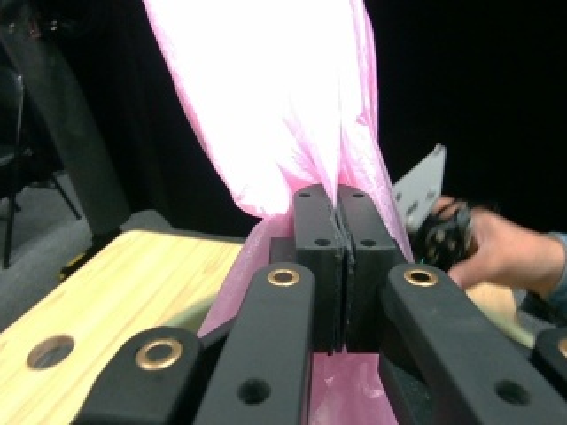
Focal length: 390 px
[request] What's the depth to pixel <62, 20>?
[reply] 1193 millimetres or so.
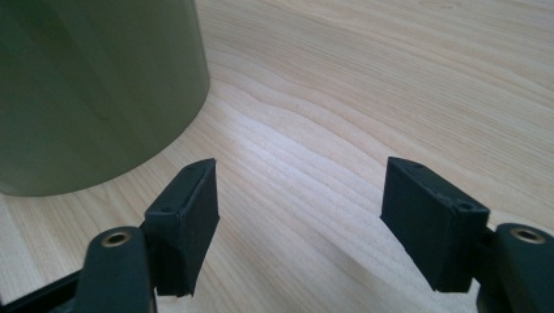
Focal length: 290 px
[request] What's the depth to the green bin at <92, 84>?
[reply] 122 millimetres or so.
